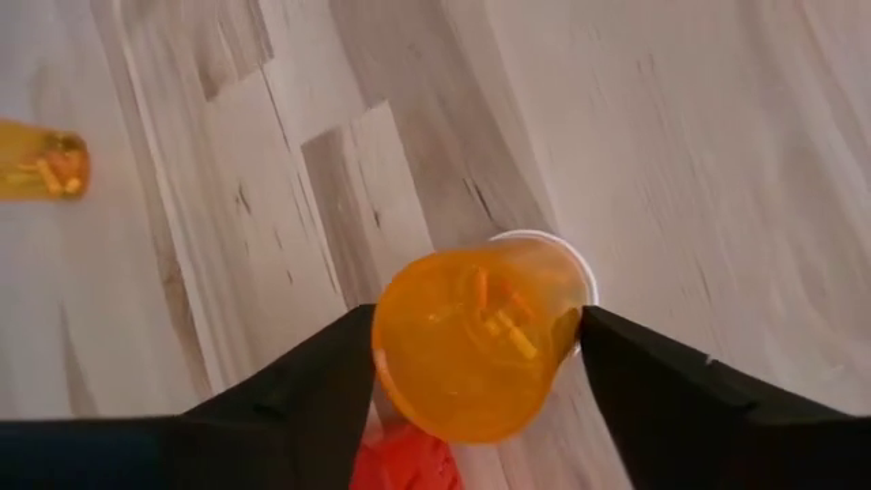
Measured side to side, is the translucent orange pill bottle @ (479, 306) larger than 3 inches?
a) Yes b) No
b) No
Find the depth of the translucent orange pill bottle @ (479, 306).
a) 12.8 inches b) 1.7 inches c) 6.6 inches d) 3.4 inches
d) 3.4 inches
